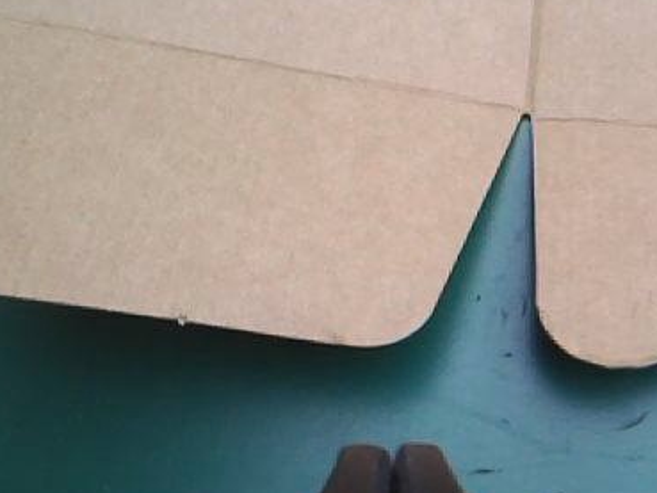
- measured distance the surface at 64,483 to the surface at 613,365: 6.1 inches.
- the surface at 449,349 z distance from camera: 9.9 inches.
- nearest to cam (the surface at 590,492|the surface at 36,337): The surface at 590,492.
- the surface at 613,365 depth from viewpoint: 8.6 inches.
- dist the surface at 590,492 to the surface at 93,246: 5.7 inches.
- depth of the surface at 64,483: 9.9 inches.
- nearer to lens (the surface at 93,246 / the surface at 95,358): The surface at 93,246.
